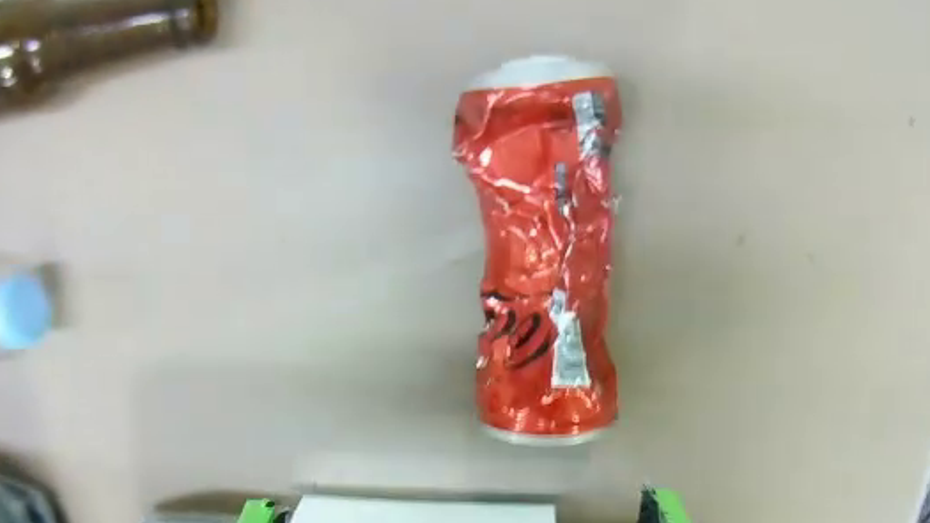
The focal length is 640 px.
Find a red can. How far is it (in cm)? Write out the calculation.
Pixel: (537, 119)
Opposite edges: (537, 57), (537, 442)
Size in pixels = 442 − 57 = 385 px
Real size ≈ 12.6 cm
Distance from the camera = focal length × real size ÷ size in pixels = 640 × 12.6 ÷ 385 = 20.9 cm
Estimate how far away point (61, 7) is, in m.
0.20
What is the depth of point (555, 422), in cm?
20.7
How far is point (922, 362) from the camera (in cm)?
24.2
